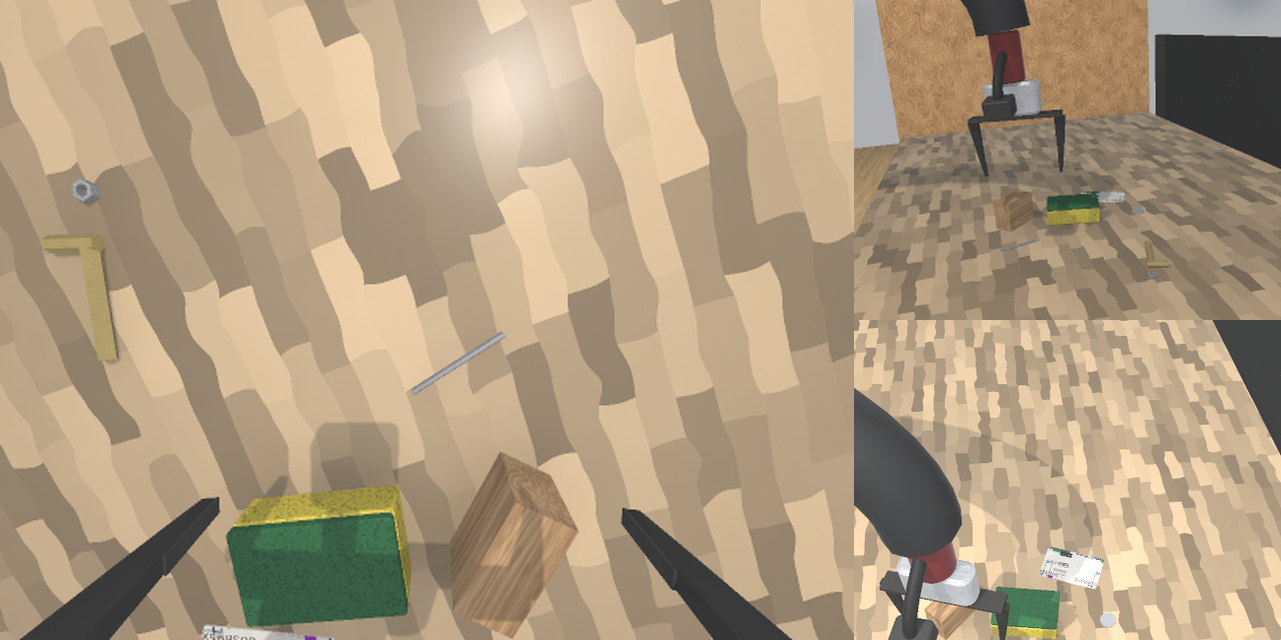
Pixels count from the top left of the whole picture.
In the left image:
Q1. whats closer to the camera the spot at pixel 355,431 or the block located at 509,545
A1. block located at 509,545

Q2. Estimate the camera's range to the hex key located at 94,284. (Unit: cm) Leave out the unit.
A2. 20.7

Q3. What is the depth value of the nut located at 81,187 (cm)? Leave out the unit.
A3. 20.6

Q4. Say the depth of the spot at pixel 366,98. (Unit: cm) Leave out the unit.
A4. 19.6

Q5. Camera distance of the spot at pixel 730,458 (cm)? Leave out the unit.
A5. 21.9

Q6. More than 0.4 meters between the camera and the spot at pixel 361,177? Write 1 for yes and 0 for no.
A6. 0

